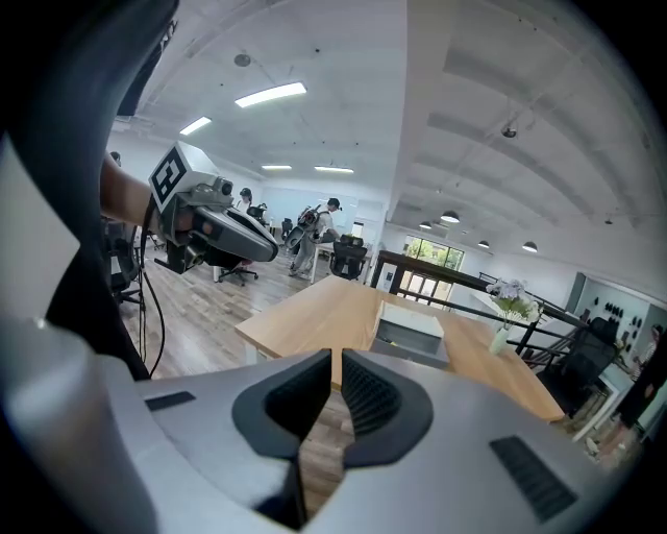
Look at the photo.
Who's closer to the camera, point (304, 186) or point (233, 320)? point (233, 320)
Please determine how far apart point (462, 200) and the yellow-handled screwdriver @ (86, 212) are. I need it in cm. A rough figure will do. I can't tell, because I don't see any yellow-handled screwdriver.
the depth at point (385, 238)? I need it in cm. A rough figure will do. 615 cm
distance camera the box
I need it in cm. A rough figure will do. 52 cm
